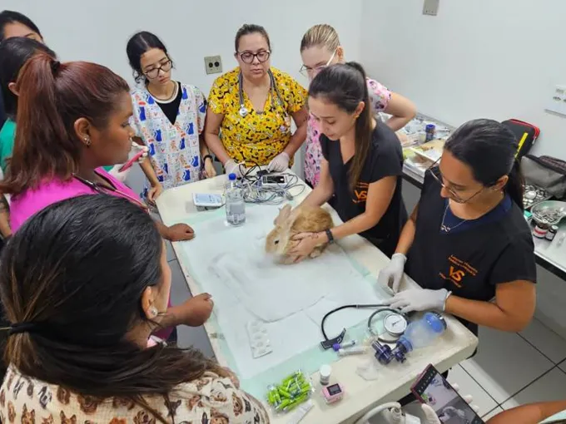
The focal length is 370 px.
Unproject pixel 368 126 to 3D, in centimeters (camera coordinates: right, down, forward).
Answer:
(32, -32, 138)

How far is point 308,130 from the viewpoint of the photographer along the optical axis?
7.33ft

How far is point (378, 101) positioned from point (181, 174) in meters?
1.20

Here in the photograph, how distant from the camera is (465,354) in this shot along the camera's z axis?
1074 mm

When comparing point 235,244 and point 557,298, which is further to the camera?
point 557,298

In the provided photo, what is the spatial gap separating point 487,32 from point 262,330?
2.20 m

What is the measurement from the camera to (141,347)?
64 centimetres

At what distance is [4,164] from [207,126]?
1.15m

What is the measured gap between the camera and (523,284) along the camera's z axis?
3.47ft

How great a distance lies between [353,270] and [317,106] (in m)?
0.63

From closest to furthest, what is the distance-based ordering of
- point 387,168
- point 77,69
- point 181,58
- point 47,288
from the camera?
point 47,288 < point 77,69 < point 387,168 < point 181,58

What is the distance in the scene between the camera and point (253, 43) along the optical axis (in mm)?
1901

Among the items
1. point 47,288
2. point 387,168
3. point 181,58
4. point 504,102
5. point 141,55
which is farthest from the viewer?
point 181,58

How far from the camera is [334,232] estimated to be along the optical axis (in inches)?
57.2

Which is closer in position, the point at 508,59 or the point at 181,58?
the point at 508,59

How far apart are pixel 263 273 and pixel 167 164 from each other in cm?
112

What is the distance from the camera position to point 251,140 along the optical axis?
2.15m

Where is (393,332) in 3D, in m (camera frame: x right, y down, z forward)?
(0.33, 0.36, 1.09)

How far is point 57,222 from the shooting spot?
0.57 meters

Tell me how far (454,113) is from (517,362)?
160cm

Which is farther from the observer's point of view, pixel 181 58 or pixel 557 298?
pixel 181 58

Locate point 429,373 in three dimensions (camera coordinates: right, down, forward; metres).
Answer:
(0.37, 0.42, 0.94)

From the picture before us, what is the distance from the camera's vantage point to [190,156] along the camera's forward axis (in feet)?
7.21
